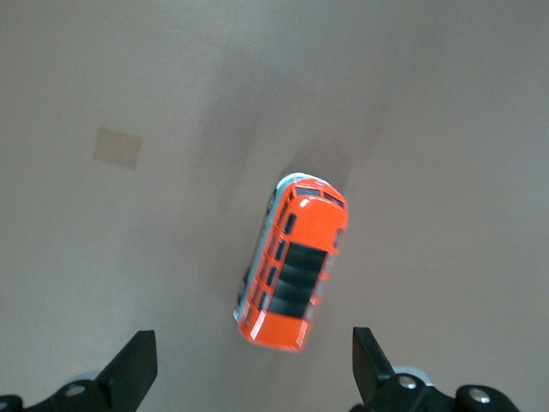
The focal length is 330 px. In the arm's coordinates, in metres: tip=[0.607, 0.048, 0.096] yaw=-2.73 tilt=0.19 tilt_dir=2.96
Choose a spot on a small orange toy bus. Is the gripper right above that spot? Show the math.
Small orange toy bus: at (280, 289)
Where the gripper would land: (243, 263)
Gap right in the picture ≈ 0.022 m
Gap up in the picture ≈ -0.002 m
Picture right, in the arm's axes = (cos(yaw), sin(yaw)) = (cos(-2.73), sin(-2.73)) = (-0.916, -0.400)
Picture up, in the arm's axes = (-sin(yaw), cos(yaw)) = (0.400, -0.916)
Move = gap right · picture right + gap up · picture up = 0.022 · (-0.916, -0.400) + (-0.002) · (0.400, -0.916) = (-0.021, -0.007) m
New position = tip + move = (0.607, 0.048) + (-0.021, -0.007) = (0.586, 0.041) m
Distance to move = √((-0.021)² + (-0.007)²) = 0.022 m
Lined up (within 0.02 m)? 0.022 ≥ 0.02, so no
